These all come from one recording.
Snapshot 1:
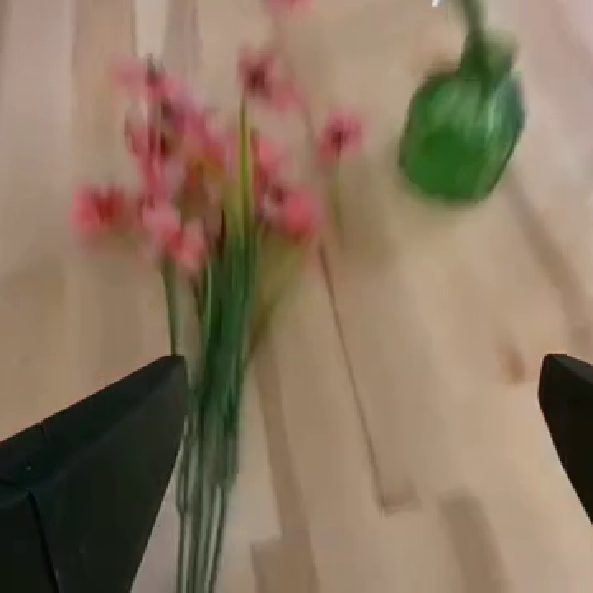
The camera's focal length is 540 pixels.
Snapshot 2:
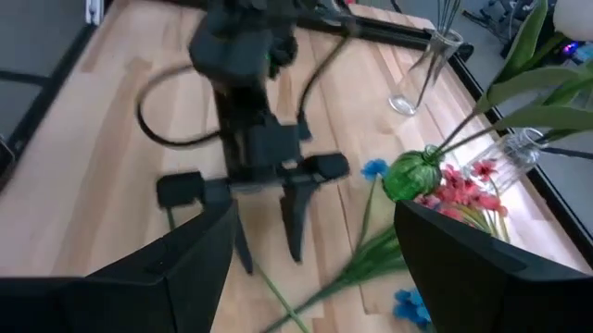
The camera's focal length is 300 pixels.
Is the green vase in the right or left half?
right

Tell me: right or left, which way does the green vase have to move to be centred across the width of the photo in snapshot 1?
left

